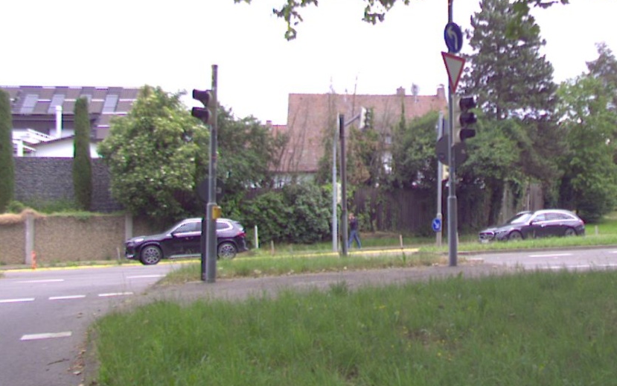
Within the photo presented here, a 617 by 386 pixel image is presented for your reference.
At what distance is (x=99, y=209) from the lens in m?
38.3

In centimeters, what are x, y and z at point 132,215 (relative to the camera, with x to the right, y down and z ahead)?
(-786, 99, 3558)

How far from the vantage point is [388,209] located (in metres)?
42.8

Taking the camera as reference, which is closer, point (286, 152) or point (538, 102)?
point (286, 152)

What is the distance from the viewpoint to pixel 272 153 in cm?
3797

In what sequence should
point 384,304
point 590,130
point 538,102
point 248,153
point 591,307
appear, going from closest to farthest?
point 591,307
point 384,304
point 248,153
point 538,102
point 590,130

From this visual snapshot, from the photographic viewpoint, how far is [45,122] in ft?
195

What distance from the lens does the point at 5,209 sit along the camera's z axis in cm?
3611

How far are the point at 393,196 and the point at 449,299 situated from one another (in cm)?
3476

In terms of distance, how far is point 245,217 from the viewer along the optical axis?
38.0 meters

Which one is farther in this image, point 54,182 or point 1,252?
point 54,182

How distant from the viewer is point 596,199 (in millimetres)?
56608

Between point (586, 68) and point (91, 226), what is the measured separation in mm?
44981

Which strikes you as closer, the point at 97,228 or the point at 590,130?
the point at 97,228

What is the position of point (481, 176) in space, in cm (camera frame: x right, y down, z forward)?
(914, -82, 3838)

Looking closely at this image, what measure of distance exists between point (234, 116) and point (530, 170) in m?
18.3

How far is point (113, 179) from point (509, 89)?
22.6 m

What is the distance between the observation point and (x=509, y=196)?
50101 millimetres

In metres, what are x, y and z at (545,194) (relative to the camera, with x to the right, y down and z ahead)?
(15.26, 0.05, 46.27)

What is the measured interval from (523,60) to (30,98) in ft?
134

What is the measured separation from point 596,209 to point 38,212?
128 ft

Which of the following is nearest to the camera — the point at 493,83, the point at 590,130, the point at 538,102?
the point at 538,102

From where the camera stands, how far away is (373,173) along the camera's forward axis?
4228cm
